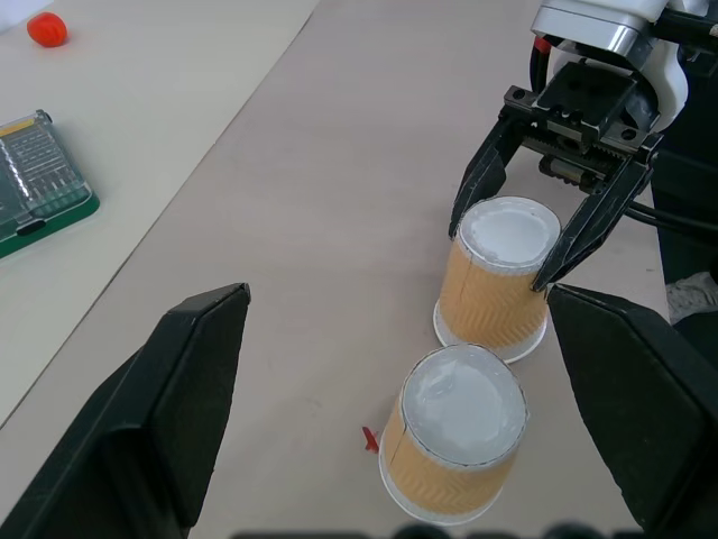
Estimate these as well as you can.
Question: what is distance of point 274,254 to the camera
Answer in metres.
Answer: ~0.342 m

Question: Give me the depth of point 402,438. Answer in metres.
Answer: ~0.187 m

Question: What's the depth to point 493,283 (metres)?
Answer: ~0.224 m

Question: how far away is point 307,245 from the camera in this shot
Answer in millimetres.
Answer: ~345 mm

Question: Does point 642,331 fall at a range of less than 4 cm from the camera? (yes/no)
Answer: No

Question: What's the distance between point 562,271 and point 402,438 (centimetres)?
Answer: ~11.0 cm

